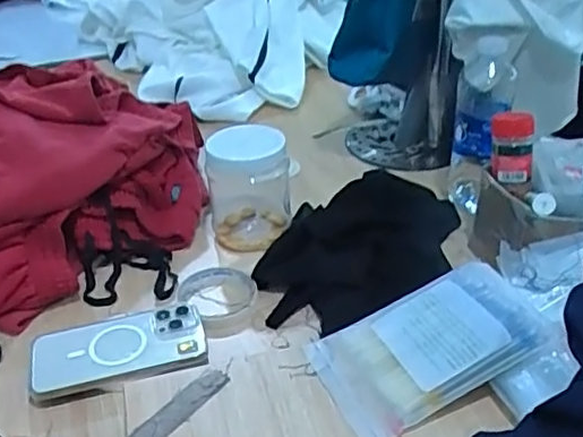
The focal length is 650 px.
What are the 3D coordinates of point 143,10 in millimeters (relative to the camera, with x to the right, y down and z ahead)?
(-284, -398, 1240)

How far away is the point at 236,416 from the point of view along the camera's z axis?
0.51 m

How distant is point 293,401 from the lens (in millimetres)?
522

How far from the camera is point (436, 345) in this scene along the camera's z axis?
20.65 inches

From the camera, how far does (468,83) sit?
0.77m

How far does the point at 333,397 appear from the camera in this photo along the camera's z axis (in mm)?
524

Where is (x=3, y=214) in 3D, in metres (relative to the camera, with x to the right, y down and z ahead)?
(-0.301, -0.004, 0.670)

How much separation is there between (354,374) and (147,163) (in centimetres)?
37.1

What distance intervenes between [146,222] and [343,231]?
0.757 ft

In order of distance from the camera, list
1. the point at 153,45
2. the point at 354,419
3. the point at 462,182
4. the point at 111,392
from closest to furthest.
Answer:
the point at 354,419 < the point at 111,392 < the point at 462,182 < the point at 153,45

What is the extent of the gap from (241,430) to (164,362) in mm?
128

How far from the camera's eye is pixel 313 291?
0.69 metres

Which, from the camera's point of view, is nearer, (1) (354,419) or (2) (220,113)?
(1) (354,419)

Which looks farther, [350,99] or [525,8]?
[350,99]

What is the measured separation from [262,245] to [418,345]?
0.29 metres

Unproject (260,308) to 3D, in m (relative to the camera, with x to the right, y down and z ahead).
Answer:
(-0.032, 0.093, 0.672)

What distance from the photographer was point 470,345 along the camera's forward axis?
1.696ft

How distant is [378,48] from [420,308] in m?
0.40

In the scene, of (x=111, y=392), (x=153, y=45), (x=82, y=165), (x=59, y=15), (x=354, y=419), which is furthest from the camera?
(x=59, y=15)

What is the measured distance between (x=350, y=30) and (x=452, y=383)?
1.626 ft

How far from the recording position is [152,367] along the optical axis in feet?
1.93

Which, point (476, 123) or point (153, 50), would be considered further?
point (153, 50)

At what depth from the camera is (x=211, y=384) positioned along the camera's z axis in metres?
0.54
